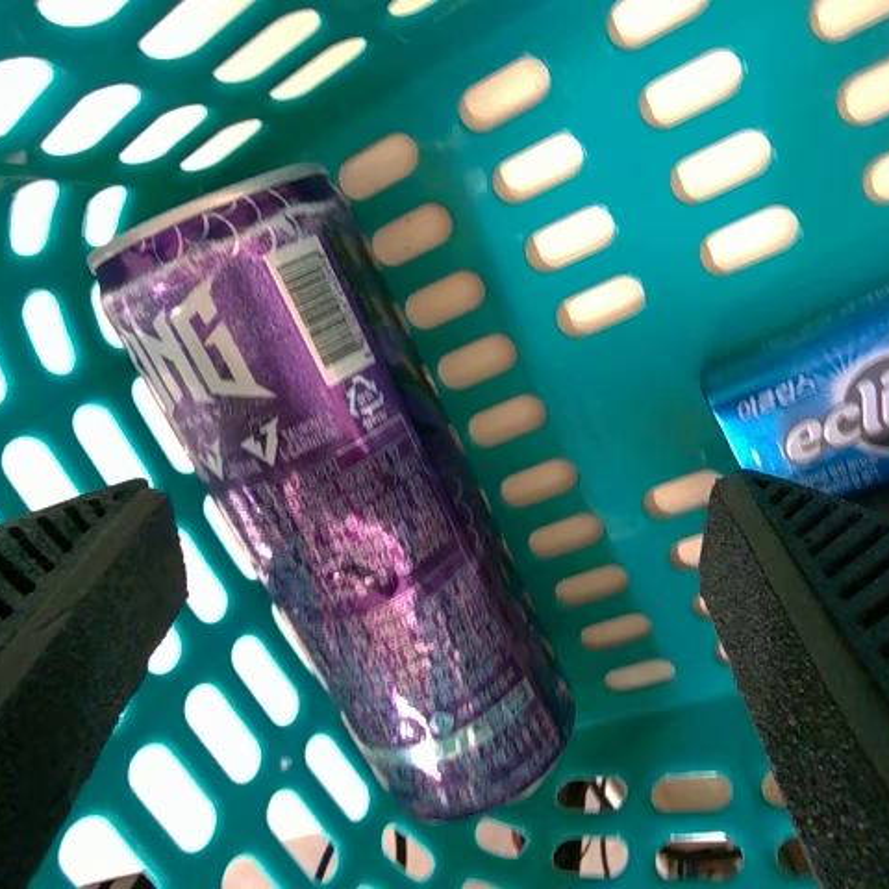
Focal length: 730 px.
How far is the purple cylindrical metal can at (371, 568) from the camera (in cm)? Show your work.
Physical span ≈ 14.8 cm
Opposite edges: (198, 201), (486, 810)
Apparent span = √((486 - 198)² + (810 - 201)²) = 674 px
Distance from the camera = focal length × physical span / apparent span = 730 × 14.8 / 674 = 16.0 cm
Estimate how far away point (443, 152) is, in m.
0.17
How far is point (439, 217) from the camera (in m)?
0.17
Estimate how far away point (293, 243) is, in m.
0.14
